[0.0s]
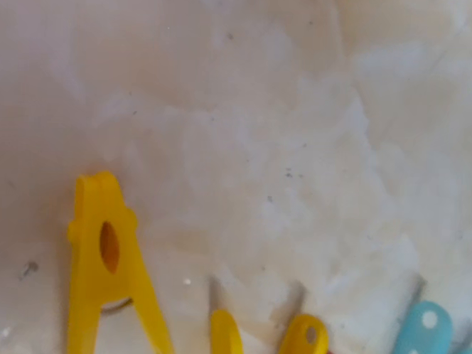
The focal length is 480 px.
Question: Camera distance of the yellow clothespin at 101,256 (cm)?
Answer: 11.8cm

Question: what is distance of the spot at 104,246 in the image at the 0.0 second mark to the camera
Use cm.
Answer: 12.2cm

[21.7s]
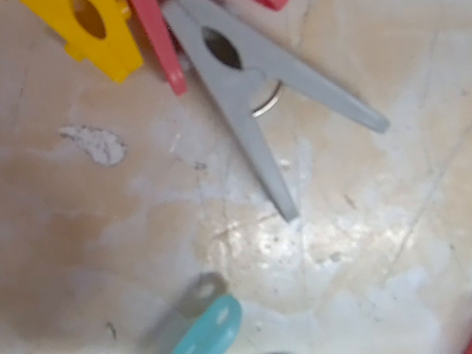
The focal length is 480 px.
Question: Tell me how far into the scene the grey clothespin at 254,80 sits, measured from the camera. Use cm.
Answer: 10.7cm

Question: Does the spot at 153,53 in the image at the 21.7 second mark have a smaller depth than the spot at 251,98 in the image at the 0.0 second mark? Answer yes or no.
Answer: Yes

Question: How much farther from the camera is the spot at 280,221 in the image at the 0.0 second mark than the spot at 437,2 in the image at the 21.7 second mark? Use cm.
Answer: 2.3cm

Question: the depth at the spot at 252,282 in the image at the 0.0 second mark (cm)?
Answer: 14.6cm

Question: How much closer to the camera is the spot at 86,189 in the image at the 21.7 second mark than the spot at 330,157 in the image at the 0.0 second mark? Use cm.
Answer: 3.8cm

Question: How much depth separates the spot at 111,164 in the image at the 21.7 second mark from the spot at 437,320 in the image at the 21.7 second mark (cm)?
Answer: 3.2cm

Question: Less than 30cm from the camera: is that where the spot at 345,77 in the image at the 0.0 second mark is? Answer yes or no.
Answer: Yes

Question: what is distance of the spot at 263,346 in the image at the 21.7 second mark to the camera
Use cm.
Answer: 13.8cm

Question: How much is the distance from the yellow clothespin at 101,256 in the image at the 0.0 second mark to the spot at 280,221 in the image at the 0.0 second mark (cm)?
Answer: 5.4cm

